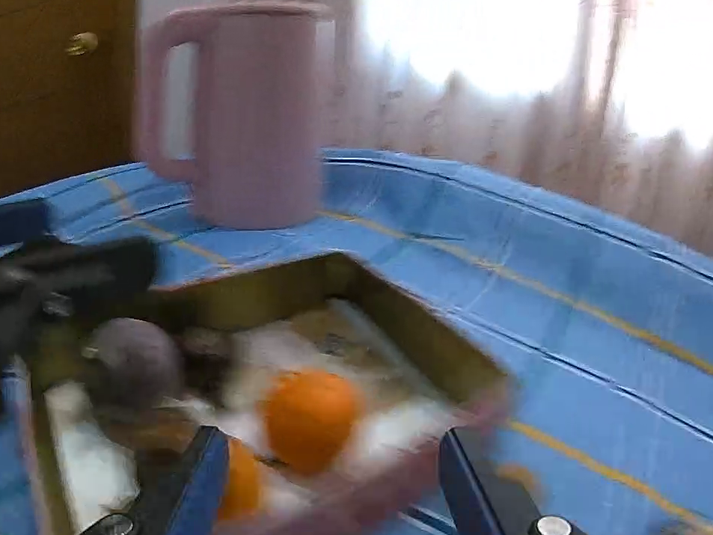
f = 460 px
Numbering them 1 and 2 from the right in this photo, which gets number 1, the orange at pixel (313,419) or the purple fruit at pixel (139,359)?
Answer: the orange
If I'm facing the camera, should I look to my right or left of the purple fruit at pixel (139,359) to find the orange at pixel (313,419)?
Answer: left
